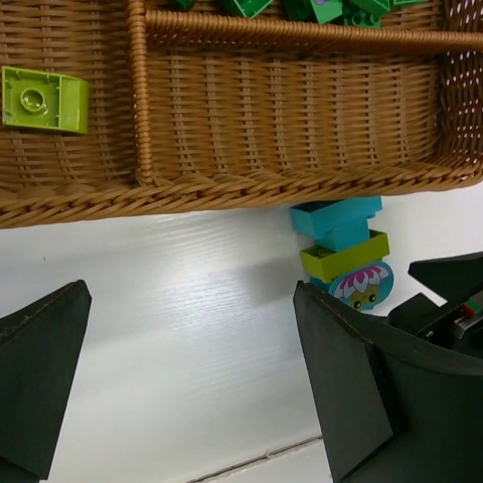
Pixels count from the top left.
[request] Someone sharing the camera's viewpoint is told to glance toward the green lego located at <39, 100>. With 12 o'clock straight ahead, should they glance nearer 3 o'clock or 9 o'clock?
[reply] 9 o'clock
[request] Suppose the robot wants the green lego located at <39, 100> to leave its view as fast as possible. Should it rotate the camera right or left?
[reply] Right
